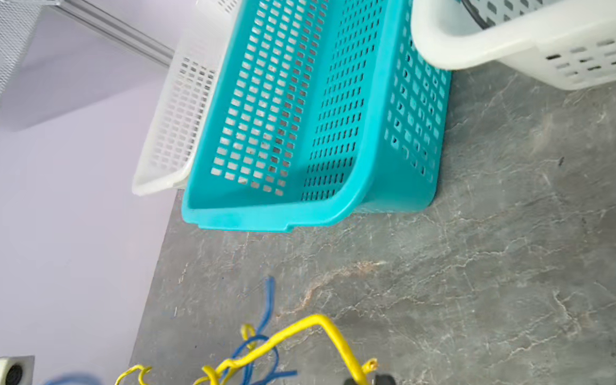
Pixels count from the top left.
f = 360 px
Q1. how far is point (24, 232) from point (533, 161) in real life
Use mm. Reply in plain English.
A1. A straight line from point (533, 161) to point (24, 232) would be 793 millimetres long.

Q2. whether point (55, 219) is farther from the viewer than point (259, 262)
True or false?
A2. true

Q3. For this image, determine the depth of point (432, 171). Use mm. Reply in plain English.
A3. Point (432, 171) is at a depth of 248 millimetres.

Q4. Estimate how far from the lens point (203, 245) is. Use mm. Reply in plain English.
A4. From the lens, point (203, 245) is about 593 millimetres away.

